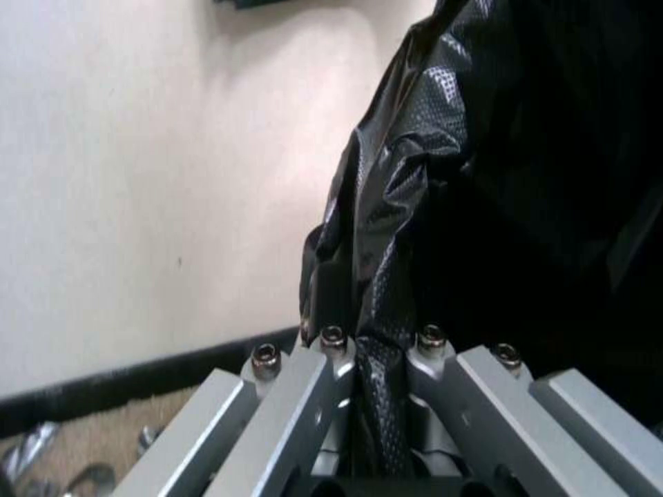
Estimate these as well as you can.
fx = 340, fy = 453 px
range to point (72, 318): 16.3 inches
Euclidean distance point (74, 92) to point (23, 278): 7.2 inches
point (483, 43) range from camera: 5.1 inches
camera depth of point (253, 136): 14.8 inches
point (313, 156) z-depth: 15.8 inches
